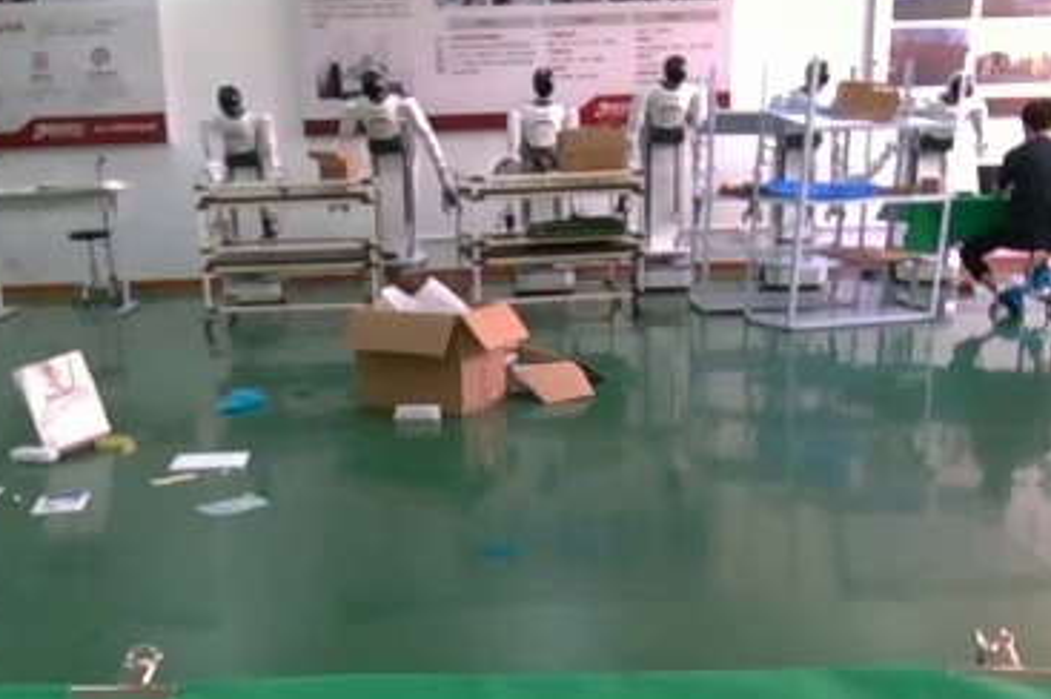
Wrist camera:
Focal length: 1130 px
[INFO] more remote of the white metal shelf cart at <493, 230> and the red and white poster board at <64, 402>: the white metal shelf cart
